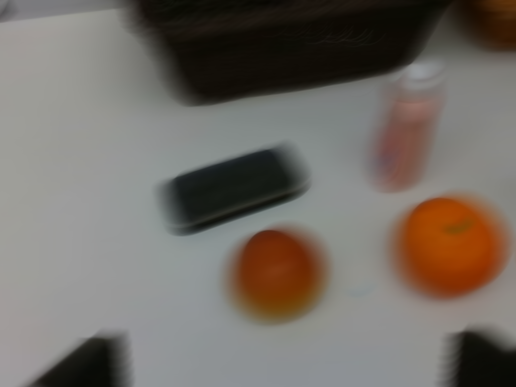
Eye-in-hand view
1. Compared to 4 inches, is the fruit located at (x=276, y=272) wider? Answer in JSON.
{"estimate": false}
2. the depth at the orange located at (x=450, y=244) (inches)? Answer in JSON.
{"estimate_in": 13.8}
